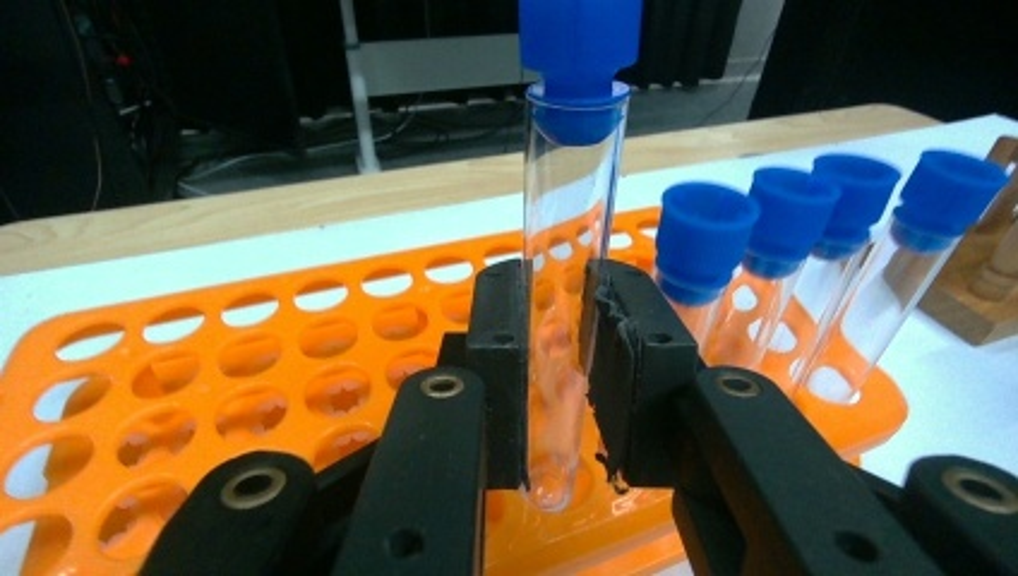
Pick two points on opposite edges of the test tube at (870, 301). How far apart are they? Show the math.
Real size ≈ 6.9 cm
Opposite edges: (809, 389), (971, 157)
Size in the image = √((971 − 809)² + (389 − 157)²) = 283 px
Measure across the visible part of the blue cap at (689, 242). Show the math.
Real size ≈ 1.5 cm
Opposite edges: (656, 236), (743, 252)
Size in the image = √((743 − 656)² + (252 − 236)²) = 88 px
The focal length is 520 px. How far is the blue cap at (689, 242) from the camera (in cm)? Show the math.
Depth = focal length × real size / size in the image = 520 × 1.5 / 88 = 8.9 cm
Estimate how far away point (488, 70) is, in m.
1.657
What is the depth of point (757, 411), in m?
0.066
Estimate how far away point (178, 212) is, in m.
0.341
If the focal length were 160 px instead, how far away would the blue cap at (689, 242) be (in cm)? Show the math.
Depth = focal length × real size / size in the image = 160 × 1.5 / 88 = 2.7 cm
